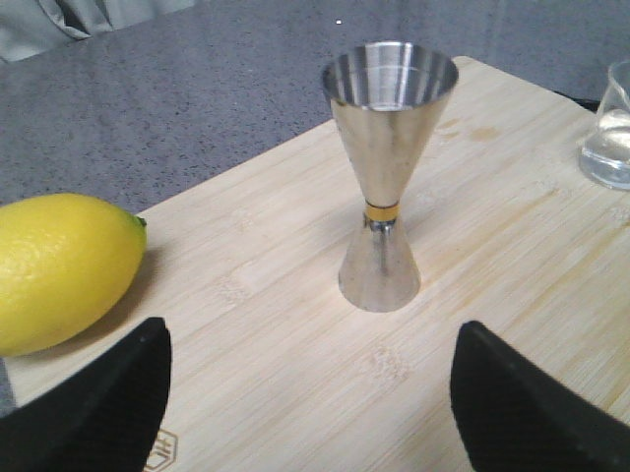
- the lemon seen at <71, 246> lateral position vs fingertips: 3.9 inches to the left
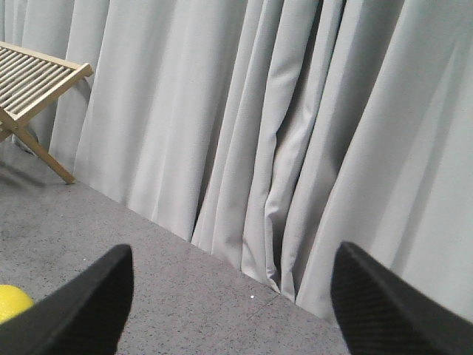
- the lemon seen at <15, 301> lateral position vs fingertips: 7.8 inches to the left
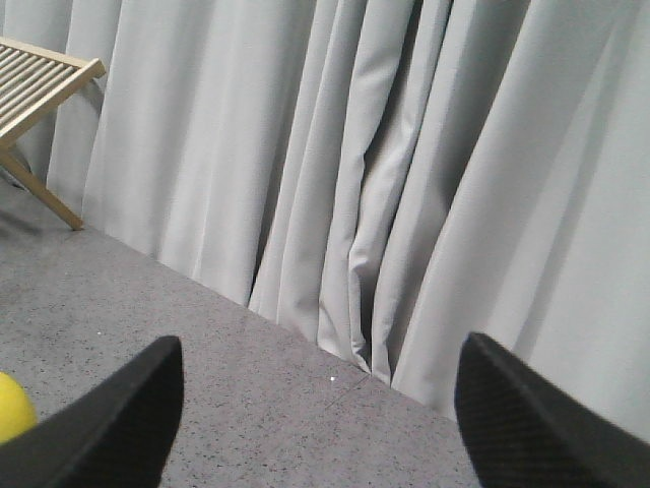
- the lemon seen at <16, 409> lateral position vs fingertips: 7.7 inches to the left
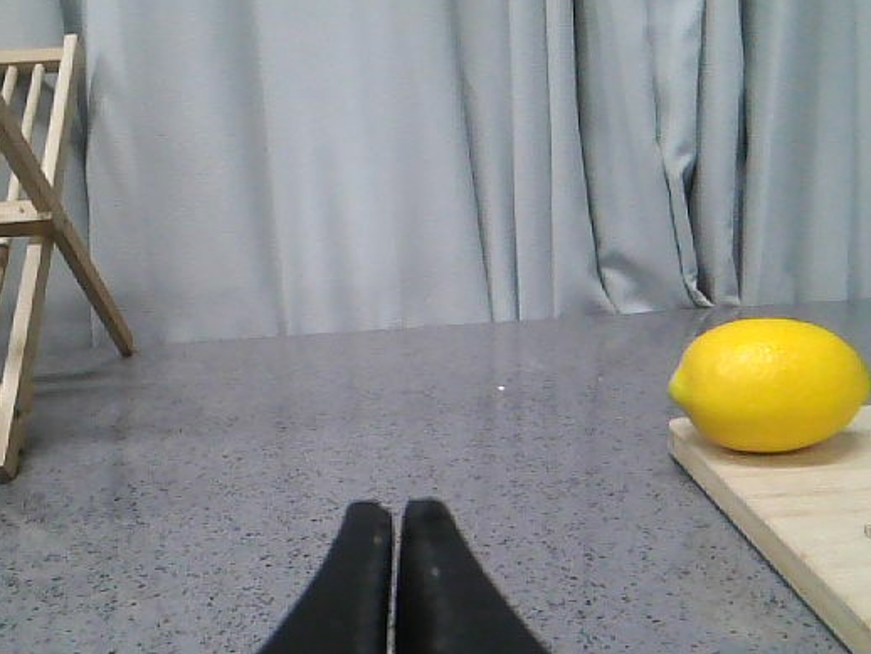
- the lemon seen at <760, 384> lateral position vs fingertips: 6.5 inches to the right
